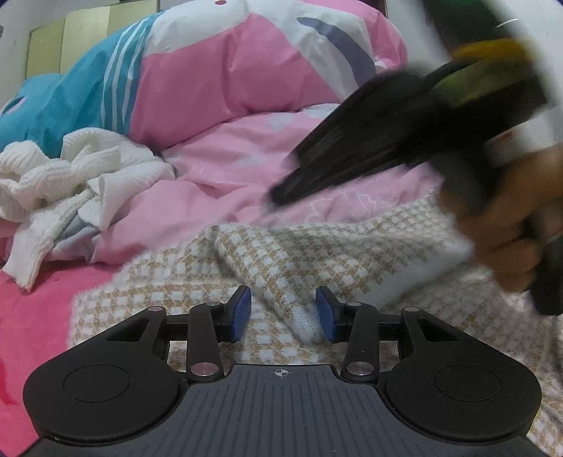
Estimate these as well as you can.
(1) Please report the distance between the lens and the surface at (89,213).
1) 115 millimetres
2) 465 millimetres
3) 231 millimetres
Solution: 3)
(2) Next, the distance between the surface at (406,178) and the surface at (380,123).
1) 255 millimetres
2) 741 millimetres
3) 150 millimetres
4) 435 millimetres
Solution: 1)
(3) Okay, the surface at (380,123) versus the surface at (396,200): which one's closer to the camera?
1) the surface at (396,200)
2) the surface at (380,123)
Solution: 2)
(4) What's the camera's distance to the surface at (303,154)?
1) 58 millimetres
2) 118 millimetres
Solution: 2)
(5) Give me the range from the camera to the surface at (193,260).
1) 317 millimetres
2) 188 millimetres
Solution: 2)
(6) Say how far the surface at (193,260) is from the surface at (396,200).
1) 500 millimetres
2) 2419 millimetres
3) 1100 millimetres
4) 227 millimetres
Solution: 4)
